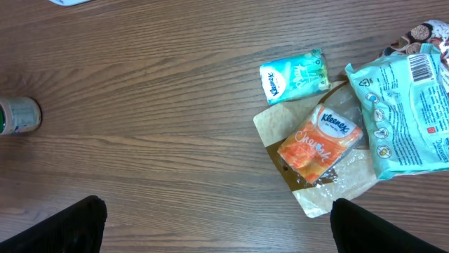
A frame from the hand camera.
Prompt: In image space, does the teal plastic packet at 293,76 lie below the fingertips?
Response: No.

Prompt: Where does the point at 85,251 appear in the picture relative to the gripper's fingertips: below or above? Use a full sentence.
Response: In the picture, the point at 85,251 is below the gripper's fingertips.

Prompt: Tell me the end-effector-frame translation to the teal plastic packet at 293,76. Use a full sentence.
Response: Measured from the fingertips in the gripper frame, the teal plastic packet at 293,76 lies 8.1 cm to the right, 1.4 cm up and 19.2 cm forward.

